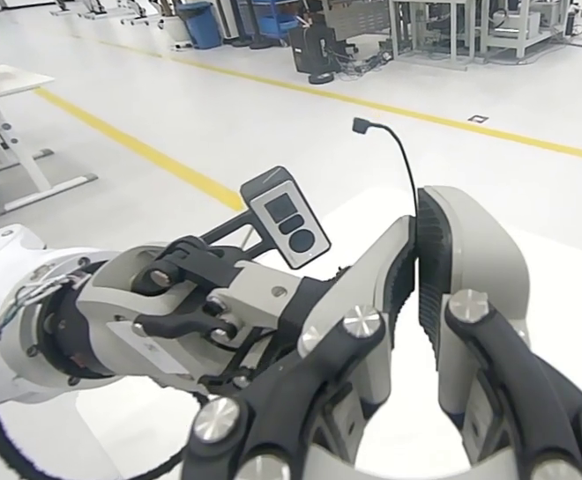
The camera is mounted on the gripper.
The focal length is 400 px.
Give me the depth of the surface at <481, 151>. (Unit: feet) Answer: 7.1
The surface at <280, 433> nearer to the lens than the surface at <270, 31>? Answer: Yes
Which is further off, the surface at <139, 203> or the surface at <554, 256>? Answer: surface at <139, 203>
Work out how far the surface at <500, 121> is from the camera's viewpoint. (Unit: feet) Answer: 7.9
